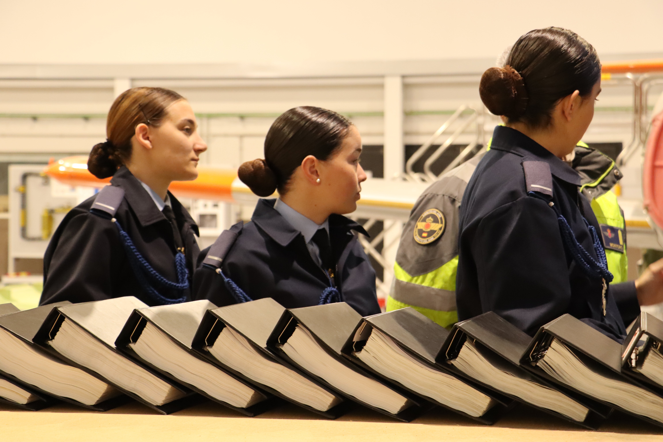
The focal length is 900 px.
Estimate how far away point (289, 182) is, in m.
2.008
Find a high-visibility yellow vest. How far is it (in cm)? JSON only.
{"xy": [442, 274], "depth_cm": 194.8}
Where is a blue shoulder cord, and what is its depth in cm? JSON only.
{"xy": [244, 297], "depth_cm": 179.0}
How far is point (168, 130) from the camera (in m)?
2.328
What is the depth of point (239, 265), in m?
1.833
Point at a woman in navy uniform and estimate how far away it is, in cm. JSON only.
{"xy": [136, 213], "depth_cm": 211.9}
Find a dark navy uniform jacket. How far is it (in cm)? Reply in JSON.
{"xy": [530, 246], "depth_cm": 144.1}
